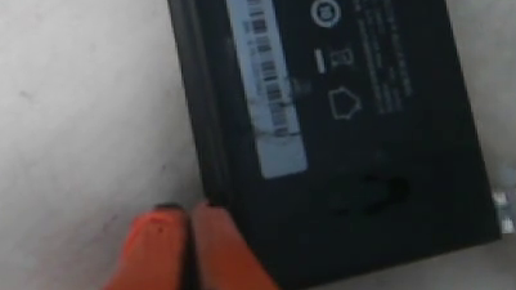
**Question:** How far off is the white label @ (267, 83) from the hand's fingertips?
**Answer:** 3.4cm.

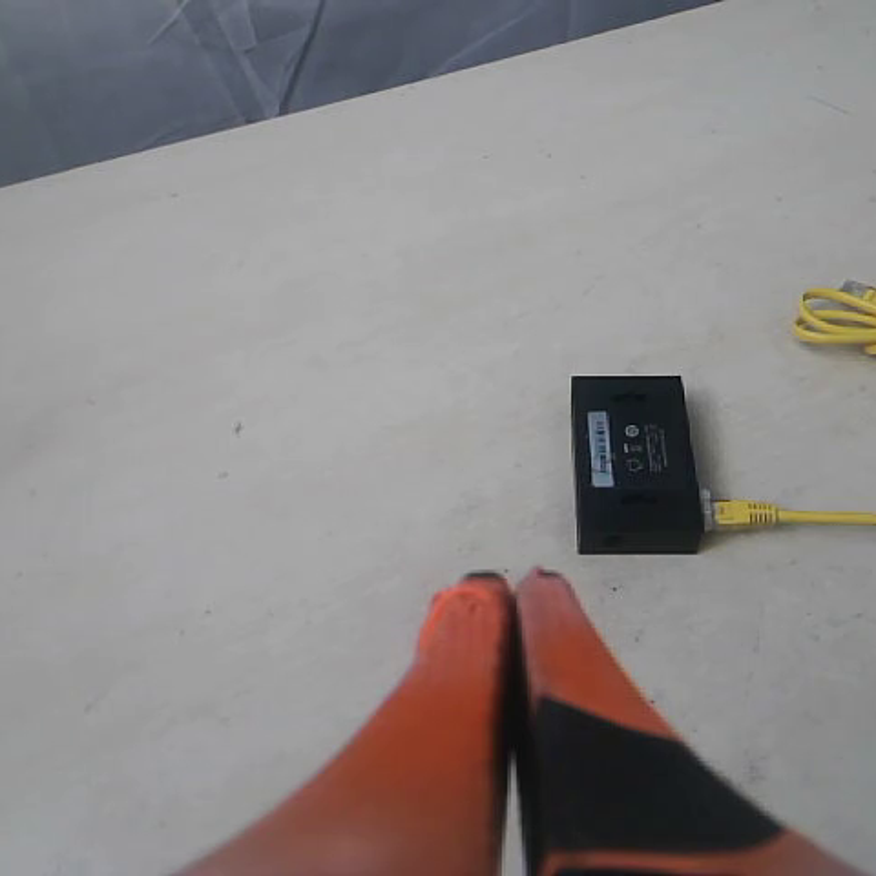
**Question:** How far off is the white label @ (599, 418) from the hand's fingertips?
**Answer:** 30.2cm.

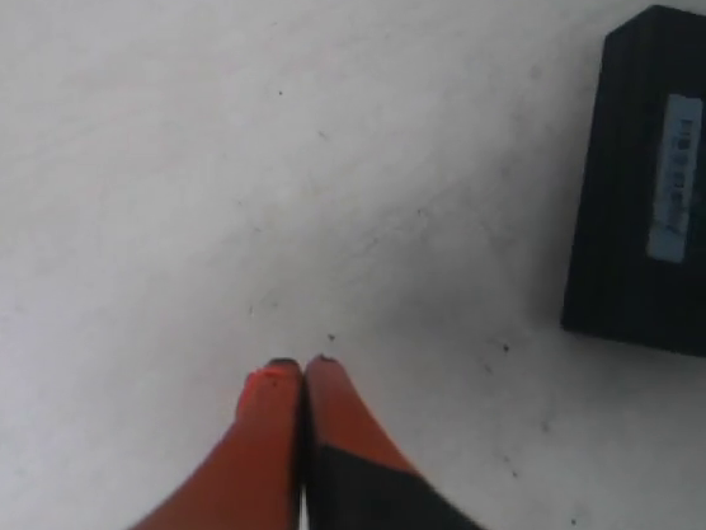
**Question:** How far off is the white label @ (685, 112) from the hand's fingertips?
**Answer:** 11.1cm.

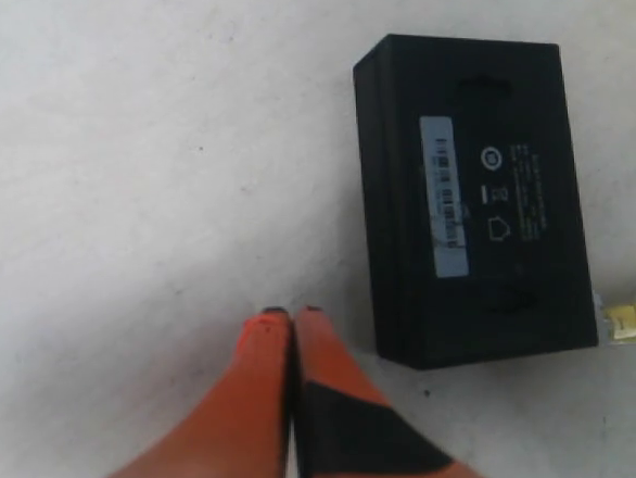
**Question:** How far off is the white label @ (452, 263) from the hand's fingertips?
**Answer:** 4.3cm.

